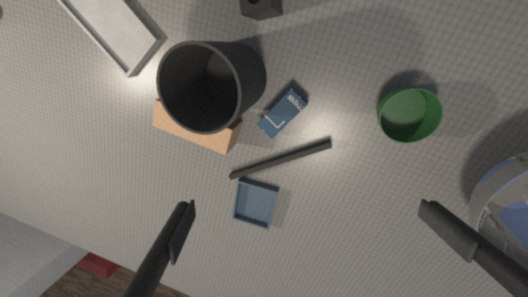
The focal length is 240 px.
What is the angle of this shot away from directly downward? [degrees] 27
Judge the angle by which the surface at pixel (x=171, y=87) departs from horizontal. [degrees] 90
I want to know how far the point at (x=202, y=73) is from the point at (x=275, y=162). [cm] 17.0
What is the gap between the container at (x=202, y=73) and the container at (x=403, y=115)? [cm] 15.0
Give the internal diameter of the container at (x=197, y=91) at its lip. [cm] 8.9
